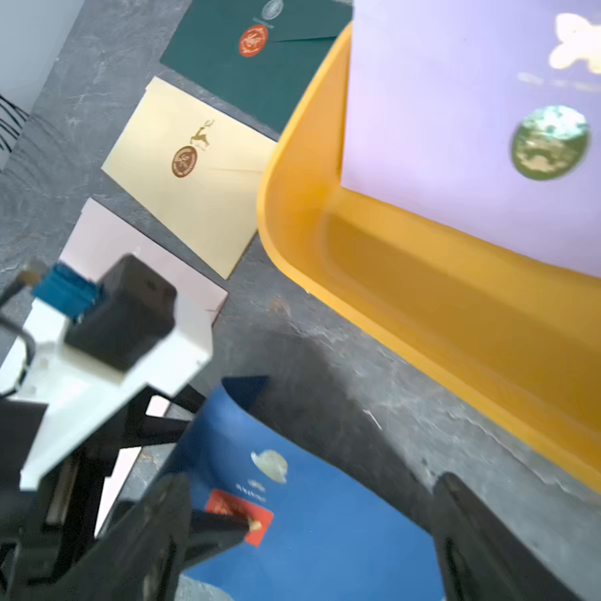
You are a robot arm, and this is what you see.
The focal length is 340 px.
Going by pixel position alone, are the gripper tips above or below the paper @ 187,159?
In the frame, the gripper tips are below the paper @ 187,159.
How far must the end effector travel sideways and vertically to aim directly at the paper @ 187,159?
Go 11.9 centimeters left and 5.7 centimeters up.
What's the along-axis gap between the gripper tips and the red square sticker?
Looks like 5.7 centimeters.
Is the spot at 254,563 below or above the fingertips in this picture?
The spot at 254,563 appears below the fingertips in the picture.
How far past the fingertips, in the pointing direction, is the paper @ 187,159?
27.3 centimeters forward.
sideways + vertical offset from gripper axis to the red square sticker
4.9 centimeters left and 9.1 centimeters down, then it's aligned.
